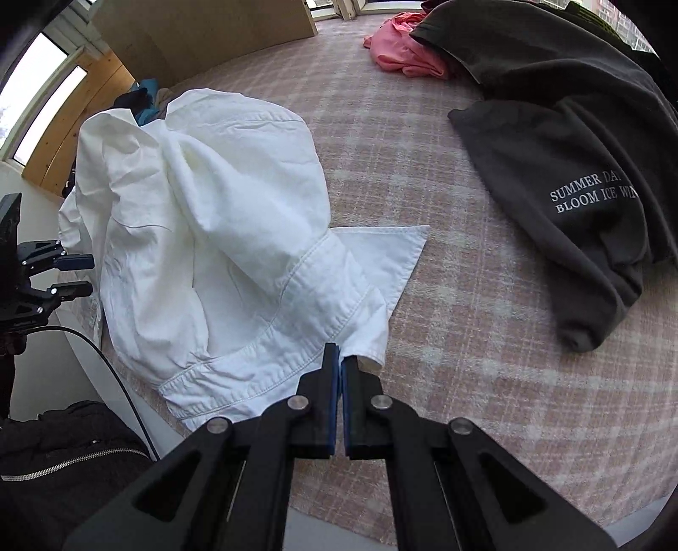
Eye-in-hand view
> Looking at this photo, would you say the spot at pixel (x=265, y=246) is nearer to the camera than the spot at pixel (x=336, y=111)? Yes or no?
yes
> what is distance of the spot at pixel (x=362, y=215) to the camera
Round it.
0.17 meters or so.
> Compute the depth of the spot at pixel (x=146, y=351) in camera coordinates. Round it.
That's 0.13 meters.
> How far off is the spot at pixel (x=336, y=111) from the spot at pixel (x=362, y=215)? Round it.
0.12 meters or so.
